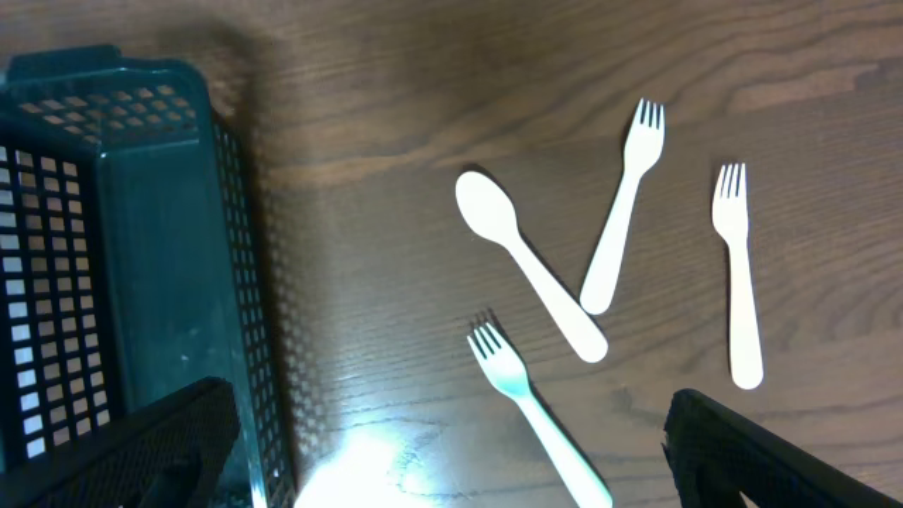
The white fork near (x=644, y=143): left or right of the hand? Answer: Hmm, right.
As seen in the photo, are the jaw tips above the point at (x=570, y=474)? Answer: Yes.
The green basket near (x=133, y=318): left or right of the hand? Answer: Hmm, left.
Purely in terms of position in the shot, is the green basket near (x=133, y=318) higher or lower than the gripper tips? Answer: In the shot, the green basket near (x=133, y=318) appears higher than the gripper tips.
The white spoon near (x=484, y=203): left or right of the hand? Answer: Hmm, right.
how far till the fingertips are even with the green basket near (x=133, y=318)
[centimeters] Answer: 19 cm more.
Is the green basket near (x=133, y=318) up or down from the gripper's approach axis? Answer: Shift down.
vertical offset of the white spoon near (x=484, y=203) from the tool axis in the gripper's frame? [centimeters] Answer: Go 3 cm down.
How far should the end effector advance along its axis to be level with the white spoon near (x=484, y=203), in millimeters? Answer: Approximately 230 mm.
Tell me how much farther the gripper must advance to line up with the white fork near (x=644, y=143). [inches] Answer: Roughly 10 in ahead of the tips.
